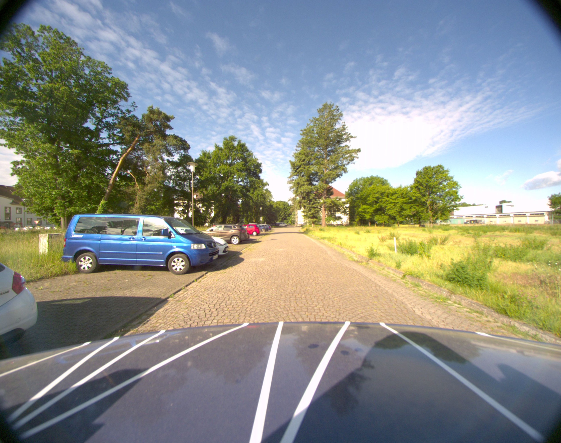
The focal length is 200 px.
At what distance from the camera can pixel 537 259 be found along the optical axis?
681 cm

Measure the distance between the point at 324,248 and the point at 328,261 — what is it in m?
4.34

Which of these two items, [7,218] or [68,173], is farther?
[7,218]

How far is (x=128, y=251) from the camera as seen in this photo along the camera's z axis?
6230 mm

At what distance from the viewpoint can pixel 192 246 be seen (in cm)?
635

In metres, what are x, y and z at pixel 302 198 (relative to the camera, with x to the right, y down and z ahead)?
(5.27, -6.26, 48.90)

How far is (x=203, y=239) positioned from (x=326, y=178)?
38691 millimetres

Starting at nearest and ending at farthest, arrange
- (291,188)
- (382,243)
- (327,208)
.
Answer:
(382,243)
(327,208)
(291,188)

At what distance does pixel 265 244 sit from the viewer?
51.6 ft

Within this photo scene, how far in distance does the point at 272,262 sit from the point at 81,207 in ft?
112

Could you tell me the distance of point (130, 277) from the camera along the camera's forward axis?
6.52m

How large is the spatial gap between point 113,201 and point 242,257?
31045 millimetres

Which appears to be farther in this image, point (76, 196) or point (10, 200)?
point (10, 200)

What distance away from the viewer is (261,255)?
34.0 feet

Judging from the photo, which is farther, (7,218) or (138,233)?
(7,218)

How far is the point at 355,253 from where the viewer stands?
32.6ft

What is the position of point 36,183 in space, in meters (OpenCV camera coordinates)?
(-31.53, -5.17, 25.38)

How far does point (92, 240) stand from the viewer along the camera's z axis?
627 centimetres

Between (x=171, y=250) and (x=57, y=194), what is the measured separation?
32351 millimetres

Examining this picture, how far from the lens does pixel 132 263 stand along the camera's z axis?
6218 millimetres

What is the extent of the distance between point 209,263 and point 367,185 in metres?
66.2

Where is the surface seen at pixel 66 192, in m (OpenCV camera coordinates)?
(-29.84, -4.36, 27.30)

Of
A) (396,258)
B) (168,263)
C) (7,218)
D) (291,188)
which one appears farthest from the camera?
(7,218)
